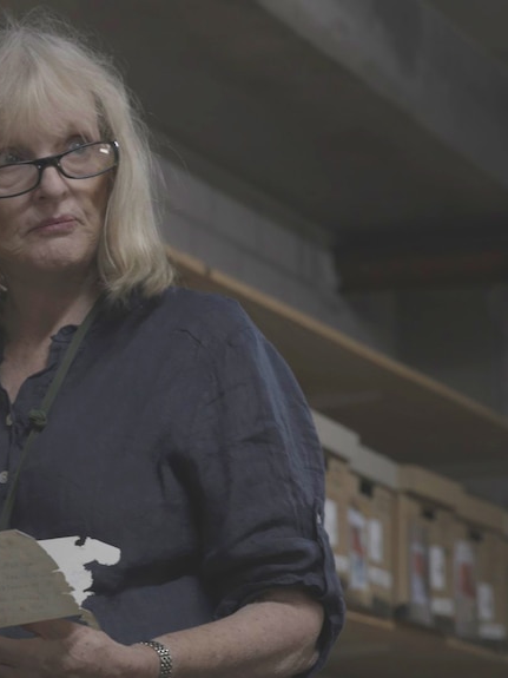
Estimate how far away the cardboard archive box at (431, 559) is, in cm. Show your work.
Opposite edges: (429, 472), (422, 626)
Actual size ~ 25.6 cm
Size in pixels = sqrt((429 - 422)**2 + (626 - 472)**2) = 154 px
Focal length ~ 3250 px
Distance = focal length * actual size / size in pixels = 3250 * 25.6 / 154 = 540.3 cm
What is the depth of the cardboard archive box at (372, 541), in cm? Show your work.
Opposite edges: (367, 474), (366, 609)
Actual size ~ 21.4 cm
Size in pixels = sqrt((367 - 366)**2 + (609 - 474)**2) = 135 px
Distance = focal length * actual size / size in pixels = 3250 * 21.4 / 135 = 515.2 cm
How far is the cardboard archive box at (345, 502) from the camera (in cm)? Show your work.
Opposite edges: (334, 422), (354, 589)
Actual size ~ 25.8 cm
Size in pixels = sqrt((354 - 334)**2 + (589 - 422)**2) = 168 px
Distance = focal length * actual size / size in pixels = 3250 * 25.8 / 168 = 499.1 cm
